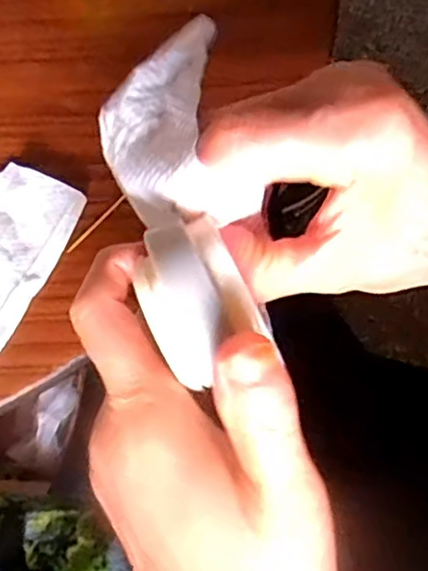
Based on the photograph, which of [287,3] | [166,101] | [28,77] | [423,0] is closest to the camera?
[166,101]

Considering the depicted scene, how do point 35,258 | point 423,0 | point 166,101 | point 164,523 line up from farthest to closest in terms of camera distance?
point 423,0 > point 35,258 > point 166,101 > point 164,523

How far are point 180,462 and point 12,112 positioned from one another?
296 mm

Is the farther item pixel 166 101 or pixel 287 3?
pixel 287 3

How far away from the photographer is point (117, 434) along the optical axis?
0.211m

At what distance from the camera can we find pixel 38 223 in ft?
1.208

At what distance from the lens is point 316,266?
0.748ft

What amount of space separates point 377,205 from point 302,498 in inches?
3.70

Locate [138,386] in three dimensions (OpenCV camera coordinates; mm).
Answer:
(-25, 33, 208)

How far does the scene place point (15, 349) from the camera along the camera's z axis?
0.347m

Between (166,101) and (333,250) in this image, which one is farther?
(166,101)

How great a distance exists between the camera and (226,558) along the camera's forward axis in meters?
0.201

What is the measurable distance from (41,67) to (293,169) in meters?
0.291

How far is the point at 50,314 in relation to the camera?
1.173ft

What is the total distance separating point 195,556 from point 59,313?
187 millimetres

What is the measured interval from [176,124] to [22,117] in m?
0.217

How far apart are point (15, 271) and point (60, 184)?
0.060m

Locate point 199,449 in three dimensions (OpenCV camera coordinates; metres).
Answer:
(-0.005, 0.051, 0.203)

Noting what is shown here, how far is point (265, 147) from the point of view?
7.78 inches

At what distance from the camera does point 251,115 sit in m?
0.203

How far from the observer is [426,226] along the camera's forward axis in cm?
22.2

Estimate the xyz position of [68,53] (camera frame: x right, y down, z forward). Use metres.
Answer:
(-0.105, -0.167, 0.430)

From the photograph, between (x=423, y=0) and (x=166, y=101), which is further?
(x=423, y=0)
